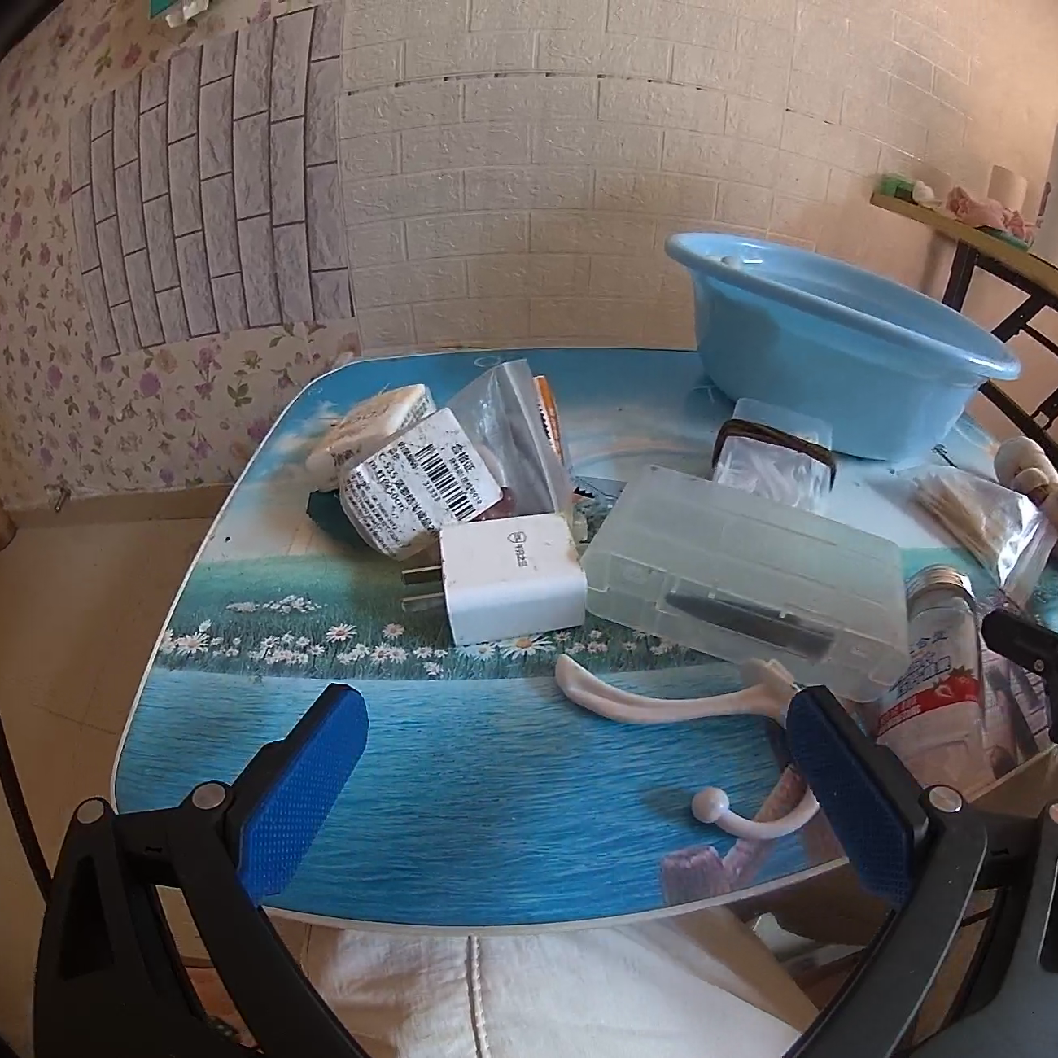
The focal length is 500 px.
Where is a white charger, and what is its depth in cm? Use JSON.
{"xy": [511, 574], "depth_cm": 15.2}
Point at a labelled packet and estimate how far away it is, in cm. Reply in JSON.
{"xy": [430, 479], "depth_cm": 17.0}
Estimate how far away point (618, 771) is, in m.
0.132
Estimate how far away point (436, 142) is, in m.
0.538
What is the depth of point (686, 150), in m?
0.571
